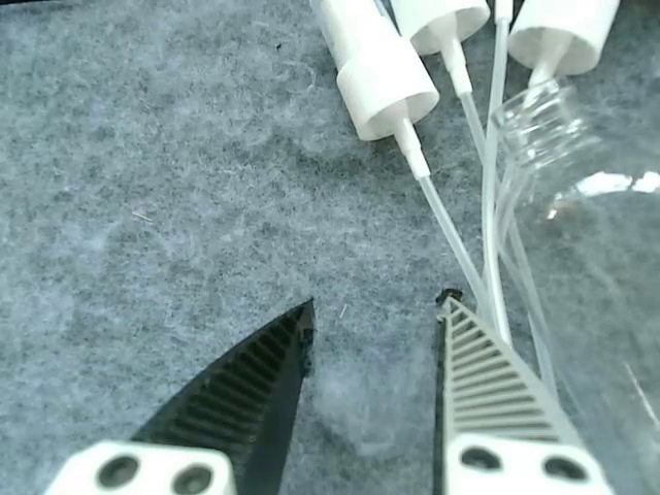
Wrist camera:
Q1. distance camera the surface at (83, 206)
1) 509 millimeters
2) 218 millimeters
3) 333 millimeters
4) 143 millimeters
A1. 4

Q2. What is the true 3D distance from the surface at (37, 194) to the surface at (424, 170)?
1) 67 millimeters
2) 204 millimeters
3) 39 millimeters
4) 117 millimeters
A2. 4

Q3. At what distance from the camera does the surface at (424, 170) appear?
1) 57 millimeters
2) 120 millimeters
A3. 2

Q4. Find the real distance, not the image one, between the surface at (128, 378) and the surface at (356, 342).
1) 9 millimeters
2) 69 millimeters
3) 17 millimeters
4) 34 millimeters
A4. 2

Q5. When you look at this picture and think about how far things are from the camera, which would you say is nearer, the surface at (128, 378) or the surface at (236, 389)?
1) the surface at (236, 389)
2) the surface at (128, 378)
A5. 1

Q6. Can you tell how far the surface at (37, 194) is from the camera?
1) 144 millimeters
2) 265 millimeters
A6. 1

